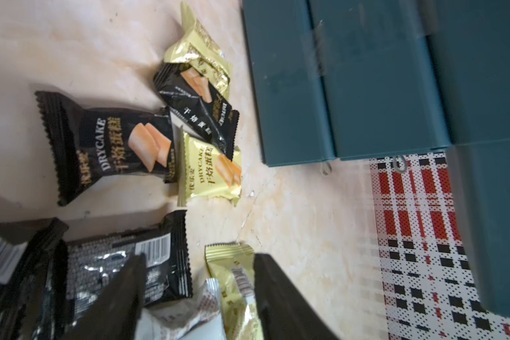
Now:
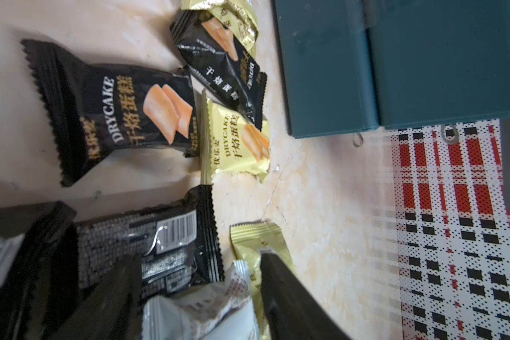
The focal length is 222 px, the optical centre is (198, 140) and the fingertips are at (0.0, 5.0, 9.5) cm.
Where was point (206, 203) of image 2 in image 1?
[180, 227]
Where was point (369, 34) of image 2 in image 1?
[323, 81]
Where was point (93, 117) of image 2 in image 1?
[87, 150]
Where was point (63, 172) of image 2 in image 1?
[60, 194]
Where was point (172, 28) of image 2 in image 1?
[155, 77]
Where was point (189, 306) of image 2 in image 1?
[162, 317]
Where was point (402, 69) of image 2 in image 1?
[350, 111]
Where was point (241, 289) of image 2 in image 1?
[212, 305]
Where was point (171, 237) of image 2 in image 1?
[147, 256]
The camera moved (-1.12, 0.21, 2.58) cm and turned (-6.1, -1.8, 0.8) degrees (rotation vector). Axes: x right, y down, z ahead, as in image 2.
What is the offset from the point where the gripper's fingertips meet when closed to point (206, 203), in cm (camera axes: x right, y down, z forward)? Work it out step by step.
Same point in image 1: (180, 227)
Lens distortion: small
With the camera's turn undone = (180, 227) rotated by (6.1, 1.8, -0.8) degrees = (189, 201)
Disparity in x = 189 - 206 = -17 px
Pixels from centre = 189 - 198 = -9 px
Depth = (focal length * move right - pixels from centre * move ahead) / disparity = (222 * (-1.12) - (-9) * 2.58) / (-17) = (-248.64 - (-23.22)) / (-17) = -225.42 / (-17) = 13.3 cm
Right of the camera: about 0.5 cm
Down from the camera: about 3.5 cm
From the fingertips = (right, down, depth) - fingertips = (0.5, 3.5, 13.3) - (0.0, 5.0, 9.5) = (0.5, -1.5, 3.8) cm
Between the fingers? no
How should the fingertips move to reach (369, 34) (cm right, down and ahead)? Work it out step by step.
Same point in image 1: (323, 81)
Lens distortion: small
With the camera's turn undone = (323, 81) rotated by (6.1, 1.8, -0.8) degrees = (336, 52)
Disparity in x = 336 - 369 = -33 px
Pixels from centre = 336 - 198 = 138 px
Depth = (focal length * move right - pixels from centre * move ahead) / disparity = (222 * (-1.12) - 138 * 2.58) / (-33) = (-248.64 - 356.04) / (-33) = -604.68 / (-33) = 18.3 cm
Right of the camera: about 14.1 cm
Down from the camera: about -8.2 cm
From the fingertips = (right, down, depth) - fingertips = (14.1, -8.2, 18.3) - (0.0, 5.0, 9.5) = (14.1, -13.2, 8.8) cm
Between the fingers? no
